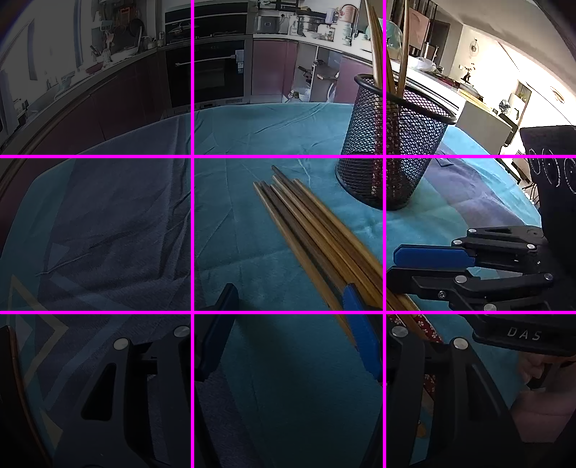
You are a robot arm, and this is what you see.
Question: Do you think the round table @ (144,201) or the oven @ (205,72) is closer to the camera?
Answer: The round table.

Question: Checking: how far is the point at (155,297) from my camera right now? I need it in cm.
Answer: About 11.5 centimeters.

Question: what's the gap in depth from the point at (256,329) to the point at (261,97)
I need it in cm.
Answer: About 191.2 centimeters.

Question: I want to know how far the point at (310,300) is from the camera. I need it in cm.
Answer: About 12.8 centimeters.

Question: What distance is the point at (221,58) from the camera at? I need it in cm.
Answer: About 153.9 centimeters.

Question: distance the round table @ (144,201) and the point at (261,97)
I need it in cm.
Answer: About 234.6 centimeters.

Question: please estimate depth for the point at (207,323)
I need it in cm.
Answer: About 8.2 centimeters.

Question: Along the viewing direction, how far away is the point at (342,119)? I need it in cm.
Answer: About 28.5 centimeters.

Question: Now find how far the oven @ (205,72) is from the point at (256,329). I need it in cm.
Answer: About 231.5 centimeters.

